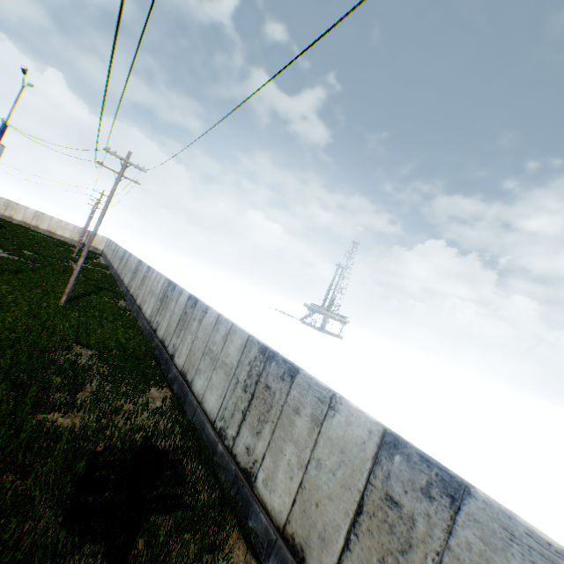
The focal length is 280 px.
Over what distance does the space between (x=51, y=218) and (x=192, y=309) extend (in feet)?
190

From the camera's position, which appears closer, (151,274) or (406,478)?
(406,478)

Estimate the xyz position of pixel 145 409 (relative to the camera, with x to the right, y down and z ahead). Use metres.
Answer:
(-4.56, 4.27, 9.45)

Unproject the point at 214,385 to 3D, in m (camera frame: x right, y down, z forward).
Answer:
(-2.22, 3.40, 9.27)

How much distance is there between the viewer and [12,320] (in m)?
11.5

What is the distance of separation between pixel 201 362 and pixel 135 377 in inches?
118

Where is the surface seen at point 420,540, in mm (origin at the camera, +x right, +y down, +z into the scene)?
(1944, 3622, 3949)

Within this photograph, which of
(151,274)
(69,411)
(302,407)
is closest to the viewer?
(302,407)

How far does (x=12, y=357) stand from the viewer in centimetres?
920

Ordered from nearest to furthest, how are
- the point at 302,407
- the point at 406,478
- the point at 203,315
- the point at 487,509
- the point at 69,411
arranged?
the point at 487,509, the point at 406,478, the point at 302,407, the point at 69,411, the point at 203,315

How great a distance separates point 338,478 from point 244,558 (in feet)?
8.97

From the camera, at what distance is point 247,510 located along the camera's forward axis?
641cm

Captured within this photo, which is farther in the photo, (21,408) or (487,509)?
(21,408)

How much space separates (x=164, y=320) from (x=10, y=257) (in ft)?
55.9

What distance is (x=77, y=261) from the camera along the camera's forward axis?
3525 cm

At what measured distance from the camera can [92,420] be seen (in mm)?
7883

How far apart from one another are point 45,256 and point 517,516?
3871 centimetres

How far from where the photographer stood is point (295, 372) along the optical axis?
6.79 meters

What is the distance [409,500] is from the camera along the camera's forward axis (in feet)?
13.8

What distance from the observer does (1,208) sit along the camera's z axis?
49.1m

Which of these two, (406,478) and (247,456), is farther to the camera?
(247,456)

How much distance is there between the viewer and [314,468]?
18.2ft

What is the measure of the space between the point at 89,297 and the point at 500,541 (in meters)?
22.8
